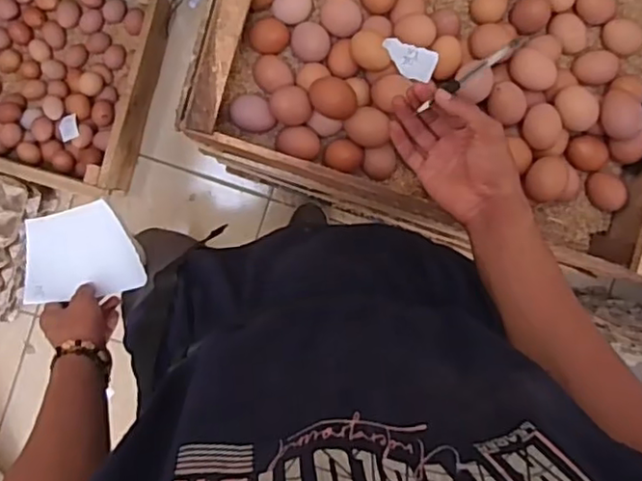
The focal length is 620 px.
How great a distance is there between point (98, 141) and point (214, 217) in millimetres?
292

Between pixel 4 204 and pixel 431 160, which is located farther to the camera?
pixel 4 204

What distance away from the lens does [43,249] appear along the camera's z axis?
0.714m

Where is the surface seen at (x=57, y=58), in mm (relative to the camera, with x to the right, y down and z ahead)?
(-544, -376, 1245)

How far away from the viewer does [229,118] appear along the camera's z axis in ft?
2.274

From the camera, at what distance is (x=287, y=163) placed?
0.622 metres

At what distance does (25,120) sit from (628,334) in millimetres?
1181

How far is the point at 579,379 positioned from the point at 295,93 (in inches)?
15.52

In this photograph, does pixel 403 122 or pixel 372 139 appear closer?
pixel 403 122

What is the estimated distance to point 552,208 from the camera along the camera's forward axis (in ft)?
2.439

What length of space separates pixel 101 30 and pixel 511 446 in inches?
48.03

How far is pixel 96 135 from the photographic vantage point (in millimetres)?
1229

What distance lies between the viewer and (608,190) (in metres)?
0.726

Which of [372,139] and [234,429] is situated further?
[372,139]

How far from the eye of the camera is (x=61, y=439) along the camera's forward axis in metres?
0.467

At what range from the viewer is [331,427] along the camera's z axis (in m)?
0.284

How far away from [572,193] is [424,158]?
219mm

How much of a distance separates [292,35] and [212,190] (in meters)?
0.711

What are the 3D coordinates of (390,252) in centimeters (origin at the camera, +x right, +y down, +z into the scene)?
(5.9, 0.9, 53.8)

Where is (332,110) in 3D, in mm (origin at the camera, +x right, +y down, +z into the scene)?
(11, -140, 659)

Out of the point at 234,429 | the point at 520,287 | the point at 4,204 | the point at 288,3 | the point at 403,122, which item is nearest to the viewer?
the point at 234,429

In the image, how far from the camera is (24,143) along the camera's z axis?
121.1 cm

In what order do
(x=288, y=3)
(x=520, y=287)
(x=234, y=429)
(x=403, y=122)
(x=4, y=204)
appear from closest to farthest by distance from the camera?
(x=234, y=429)
(x=520, y=287)
(x=403, y=122)
(x=288, y=3)
(x=4, y=204)
